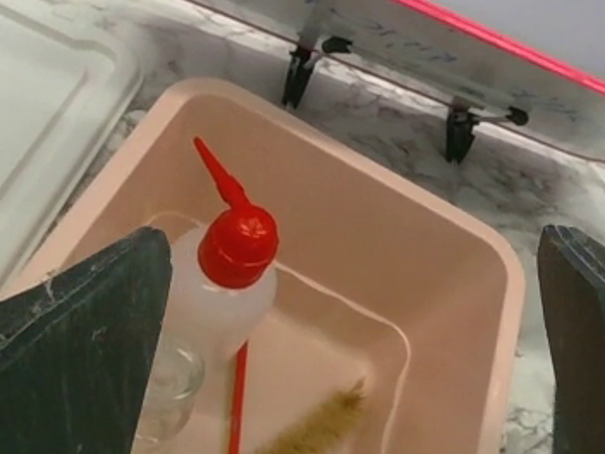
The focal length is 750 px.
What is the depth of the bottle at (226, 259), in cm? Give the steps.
Real span ≈ 9.0 cm
Endpoints: (205, 363), (241, 186)
Span in the image = sqrt((241 - 205)^2 + (363 - 186)^2) = 181 px
Distance = focal length * real span / span in the image = 750 * 9.0 / 181 = 37.3 cm
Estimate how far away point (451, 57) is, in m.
0.427
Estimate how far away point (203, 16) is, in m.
0.625
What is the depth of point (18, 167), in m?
0.452
